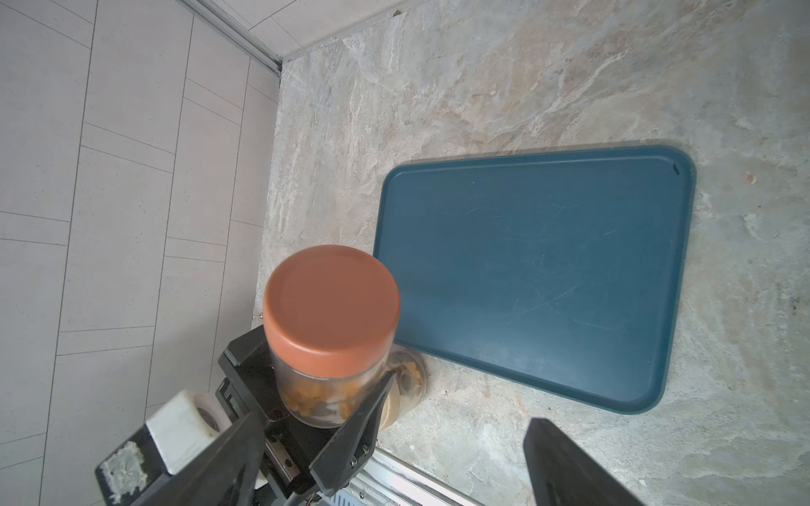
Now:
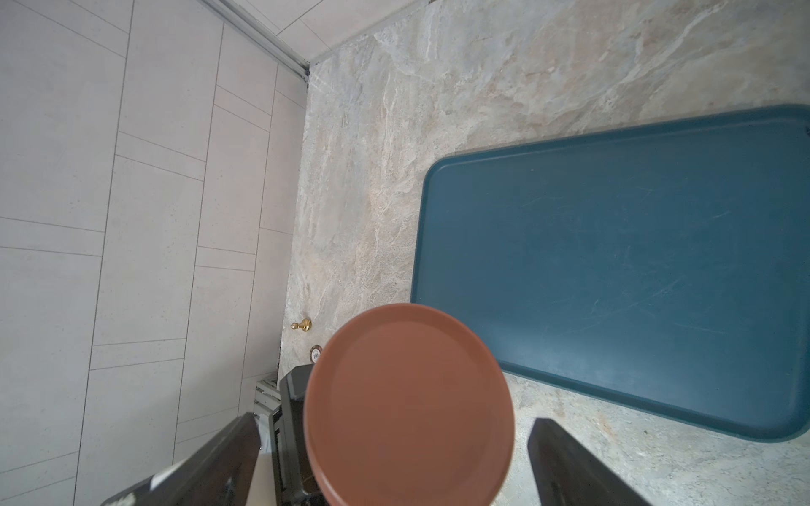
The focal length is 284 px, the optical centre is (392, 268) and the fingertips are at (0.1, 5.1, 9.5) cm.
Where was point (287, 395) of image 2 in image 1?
[231, 365]
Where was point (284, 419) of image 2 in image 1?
[234, 383]
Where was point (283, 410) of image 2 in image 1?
[230, 378]
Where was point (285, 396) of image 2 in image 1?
[229, 367]
